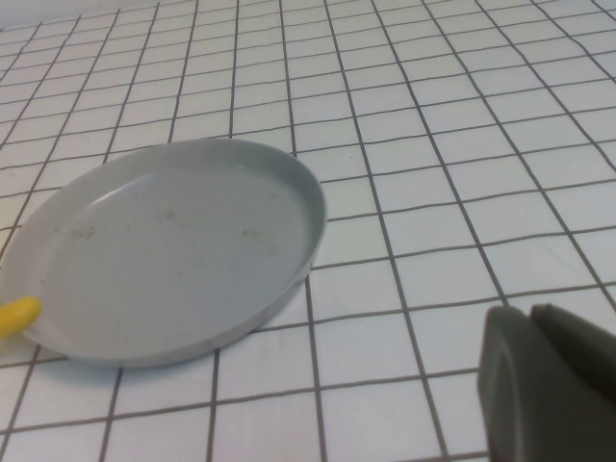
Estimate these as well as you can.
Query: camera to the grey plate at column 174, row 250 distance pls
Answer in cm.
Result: Somewhere near 35.9 cm.
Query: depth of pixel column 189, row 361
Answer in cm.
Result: 29.3 cm, roughly.
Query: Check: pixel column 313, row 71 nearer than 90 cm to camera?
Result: yes
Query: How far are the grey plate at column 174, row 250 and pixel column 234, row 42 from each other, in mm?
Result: Around 329 mm, point to point.
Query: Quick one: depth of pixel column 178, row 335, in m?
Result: That's 0.306 m.
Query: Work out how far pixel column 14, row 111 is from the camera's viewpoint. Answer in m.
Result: It's 0.544 m away.
